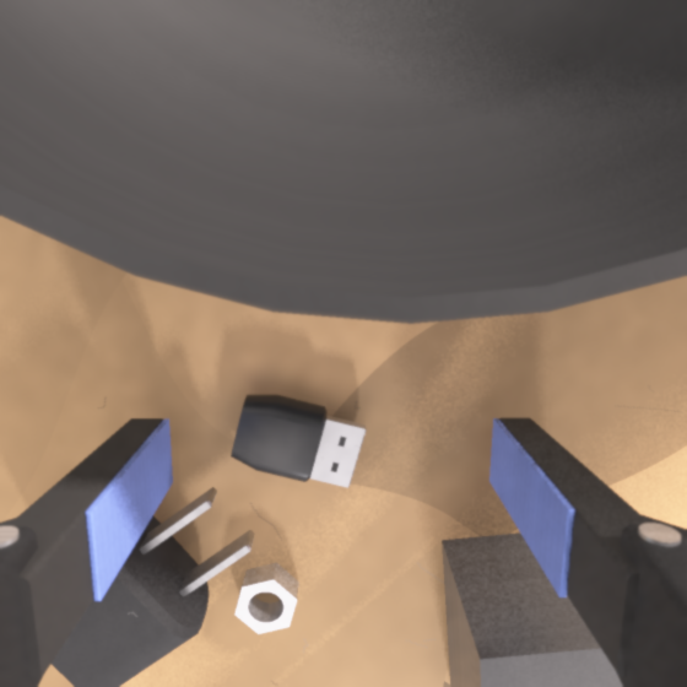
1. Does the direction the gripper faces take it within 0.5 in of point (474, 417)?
no
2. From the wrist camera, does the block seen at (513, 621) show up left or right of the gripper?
Going by the photo, right.
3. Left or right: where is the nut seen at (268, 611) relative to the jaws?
That's left.
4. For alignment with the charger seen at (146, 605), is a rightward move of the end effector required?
no
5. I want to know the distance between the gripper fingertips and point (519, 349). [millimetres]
My estimate: 46 mm.
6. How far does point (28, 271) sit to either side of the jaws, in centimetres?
Should be 6.3 cm to the left.
